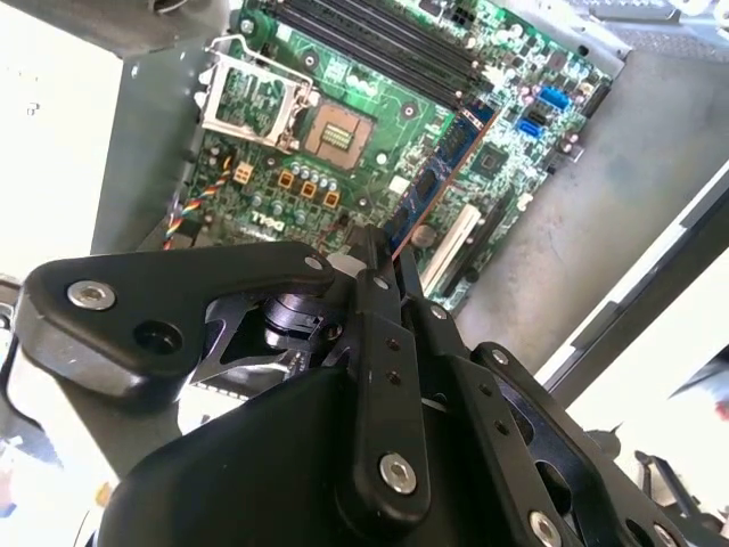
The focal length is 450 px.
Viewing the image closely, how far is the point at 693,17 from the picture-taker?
7.30 inches

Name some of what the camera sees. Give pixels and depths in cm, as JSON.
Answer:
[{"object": "ram", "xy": [439, 176], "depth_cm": 14.2}]

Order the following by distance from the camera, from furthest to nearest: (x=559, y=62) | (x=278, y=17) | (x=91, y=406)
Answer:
(x=559, y=62) → (x=278, y=17) → (x=91, y=406)

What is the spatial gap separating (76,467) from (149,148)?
212mm

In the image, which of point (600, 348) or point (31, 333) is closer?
point (31, 333)

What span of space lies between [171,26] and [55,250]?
141 millimetres

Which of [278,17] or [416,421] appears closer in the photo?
[416,421]

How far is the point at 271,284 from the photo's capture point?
0.099 meters

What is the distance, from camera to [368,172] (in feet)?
1.112

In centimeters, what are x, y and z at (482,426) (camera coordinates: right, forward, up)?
(2.1, 7.9, -2.7)

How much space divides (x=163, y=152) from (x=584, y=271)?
268 mm

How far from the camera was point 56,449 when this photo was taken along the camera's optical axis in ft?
0.223

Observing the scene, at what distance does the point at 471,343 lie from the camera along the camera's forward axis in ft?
1.214

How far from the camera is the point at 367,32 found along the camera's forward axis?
28.5cm

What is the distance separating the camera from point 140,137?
0.219m

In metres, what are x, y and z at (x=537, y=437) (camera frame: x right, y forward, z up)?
(0.039, 0.099, -0.036)

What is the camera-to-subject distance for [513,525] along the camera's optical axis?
0.203 ft
